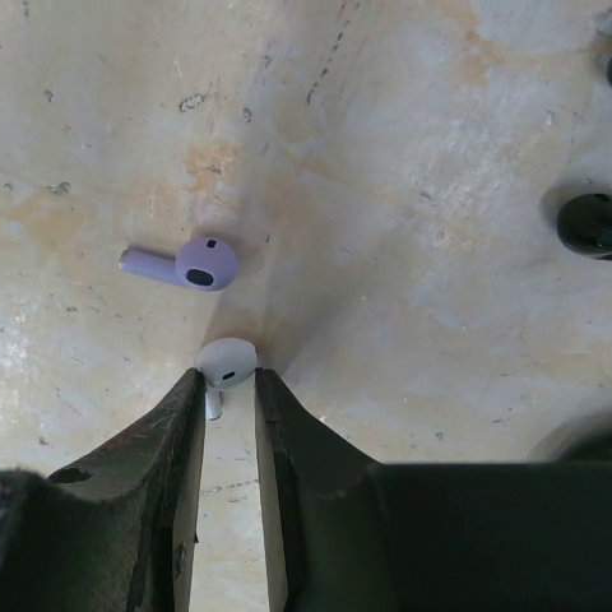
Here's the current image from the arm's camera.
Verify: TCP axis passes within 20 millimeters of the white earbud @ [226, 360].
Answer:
Yes
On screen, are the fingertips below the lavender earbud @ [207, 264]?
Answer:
Yes
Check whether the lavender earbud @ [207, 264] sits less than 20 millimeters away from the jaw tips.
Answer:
No
